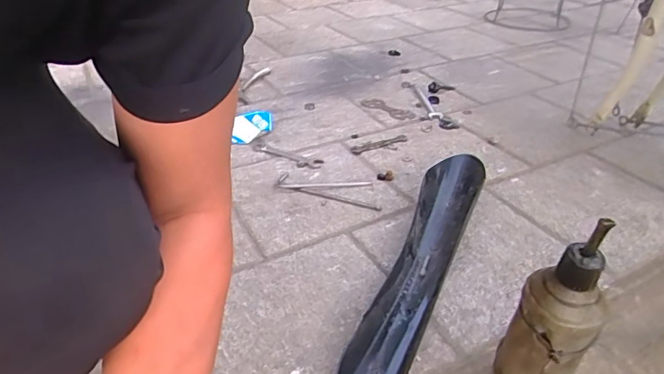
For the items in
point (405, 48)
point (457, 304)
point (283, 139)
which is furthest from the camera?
point (405, 48)

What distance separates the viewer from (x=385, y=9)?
5.779ft

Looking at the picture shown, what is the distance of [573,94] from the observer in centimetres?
103.6

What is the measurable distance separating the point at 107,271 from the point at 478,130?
807mm

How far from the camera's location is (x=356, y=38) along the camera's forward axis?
146.7 cm

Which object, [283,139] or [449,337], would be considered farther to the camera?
[283,139]

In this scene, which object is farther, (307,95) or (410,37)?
(410,37)

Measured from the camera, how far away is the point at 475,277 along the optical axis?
0.614 meters

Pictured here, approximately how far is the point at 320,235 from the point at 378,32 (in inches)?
38.80

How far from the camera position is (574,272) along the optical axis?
1.198 ft

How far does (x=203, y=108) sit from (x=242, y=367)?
31.4cm

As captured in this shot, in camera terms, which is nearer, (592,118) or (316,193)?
(316,193)

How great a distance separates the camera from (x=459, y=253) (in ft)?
2.142

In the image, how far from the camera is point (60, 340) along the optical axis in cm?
23.8

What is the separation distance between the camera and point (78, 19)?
255mm

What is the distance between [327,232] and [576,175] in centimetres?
44.8

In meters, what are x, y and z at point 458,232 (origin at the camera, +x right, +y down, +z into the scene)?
(0.171, 0.062, 0.656)

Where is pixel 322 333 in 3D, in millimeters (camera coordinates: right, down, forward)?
(-11, 166, 549)

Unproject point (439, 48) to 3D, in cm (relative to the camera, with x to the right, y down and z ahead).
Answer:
(30.4, -39.2, 136.7)

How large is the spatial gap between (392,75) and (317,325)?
0.787 m

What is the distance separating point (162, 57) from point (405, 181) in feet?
1.882

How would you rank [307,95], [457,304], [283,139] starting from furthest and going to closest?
[307,95] → [283,139] → [457,304]

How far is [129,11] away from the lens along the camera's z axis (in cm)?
25.7
